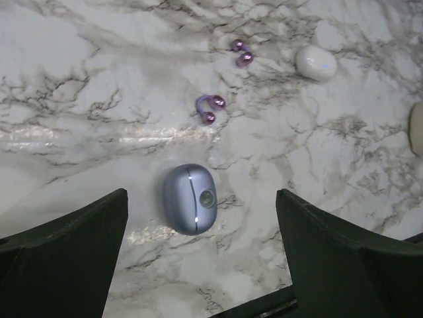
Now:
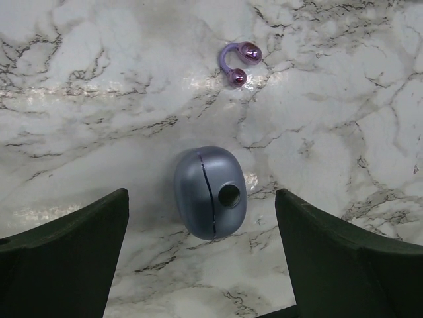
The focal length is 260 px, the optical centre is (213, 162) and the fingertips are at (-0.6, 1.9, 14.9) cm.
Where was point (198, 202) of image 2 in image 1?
[184, 202]
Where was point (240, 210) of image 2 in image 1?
[213, 213]
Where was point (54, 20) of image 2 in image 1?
[85, 66]
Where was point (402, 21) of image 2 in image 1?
[306, 93]
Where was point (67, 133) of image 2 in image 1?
[84, 148]
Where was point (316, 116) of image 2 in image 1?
[259, 149]
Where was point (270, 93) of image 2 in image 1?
[229, 131]
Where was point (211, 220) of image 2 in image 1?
[194, 217]
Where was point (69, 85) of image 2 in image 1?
[90, 112]
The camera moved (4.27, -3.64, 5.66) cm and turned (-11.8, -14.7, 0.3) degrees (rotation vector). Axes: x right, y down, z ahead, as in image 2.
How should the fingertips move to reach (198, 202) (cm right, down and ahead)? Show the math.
In image 1: (184, 202)
Lens distortion: small
Corrected for the turn = (184, 202) rotated by (11.8, 14.7, -0.3) degrees = (251, 148)
Shift in y = 148 - 202 = -54 px
Pixels from centre = 148 - 162 = -14 px
Depth = (focal length * move down - pixels from centre * move ahead) / shift = (260 * (-3.64) - (-14) * 5.66) / (-54) = (-946.4 - (-79.24)) / (-54) = -867.16 / (-54) = 16.1 cm
Right of the camera = (x - centre x) * depth / focal length = (198 - 213) * 16.1 / 260 = -0.9 cm
Down from the camera = (y - centre y) * depth / focal length = (202 - 162) * 16.1 / 260 = 2.5 cm
Offset = (right, down, depth) - fingertips = (-0.9, 2.5, 16.1) - (-0.6, 1.9, 14.9) = (-0.3, 0.6, 1.2) cm
Between the fingers? maybe
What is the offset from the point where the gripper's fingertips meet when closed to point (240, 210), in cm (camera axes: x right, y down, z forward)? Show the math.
In image 1: (213, 213)
Lens distortion: small
Corrected for the turn = (213, 213) rotated by (11.8, 14.7, -0.3) degrees = (281, 159)
Shift in y = 159 - 210 = -51 px
Pixels from centre = 159 - 162 = -3 px
Depth = (focal length * move down - pixels from centre * move ahead) / shift = (260 * (-3.64) - (-3) * 5.66) / (-51) = (-946.4 - (-16.98)) / (-51) = -929.42 / (-51) = 18.2 cm
Right of the camera = (x - centre x) * depth / focal length = (240 - 213) * 18.2 / 260 = 1.9 cm
Down from the camera = (y - centre y) * depth / focal length = (210 - 162) * 18.2 / 260 = 3.4 cm
Offset = (right, down, depth) - fingertips = (1.9, 3.4, 18.2) - (-0.6, 1.9, 14.9) = (2.5, 1.5, 3.3) cm
Between the fingers? no
